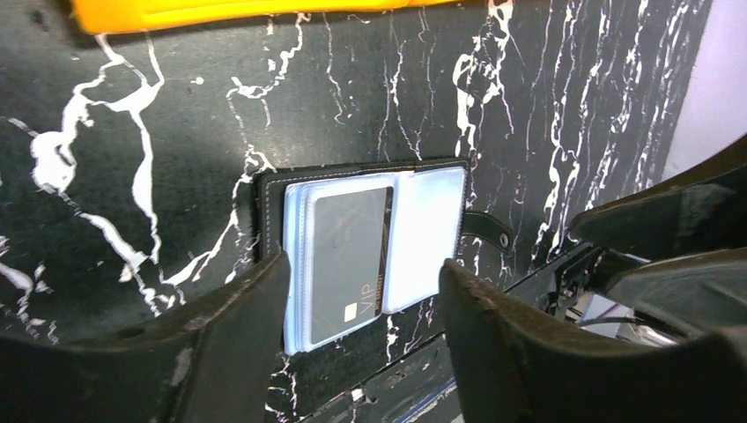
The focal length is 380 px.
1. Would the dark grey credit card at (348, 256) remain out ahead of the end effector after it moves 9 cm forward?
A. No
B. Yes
A
